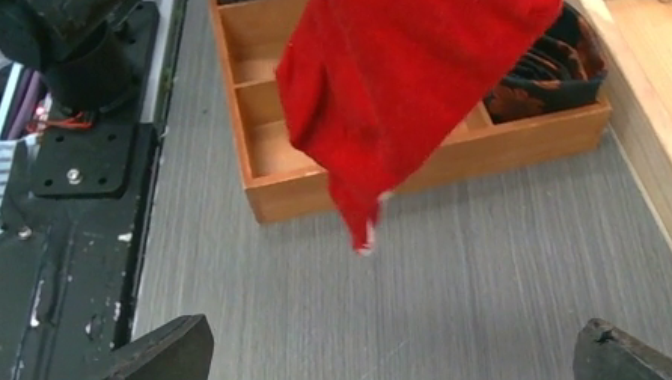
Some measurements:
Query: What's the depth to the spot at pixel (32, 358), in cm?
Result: I'd say 43.5 cm.
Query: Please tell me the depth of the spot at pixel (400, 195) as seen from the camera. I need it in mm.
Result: Maybe 479 mm.
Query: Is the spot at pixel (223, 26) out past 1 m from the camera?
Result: no
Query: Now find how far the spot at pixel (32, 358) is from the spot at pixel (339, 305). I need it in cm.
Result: 20.3 cm or so.
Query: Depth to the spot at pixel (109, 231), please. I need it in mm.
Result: Roughly 483 mm from the viewpoint.
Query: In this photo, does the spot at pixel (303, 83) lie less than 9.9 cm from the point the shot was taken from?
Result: no
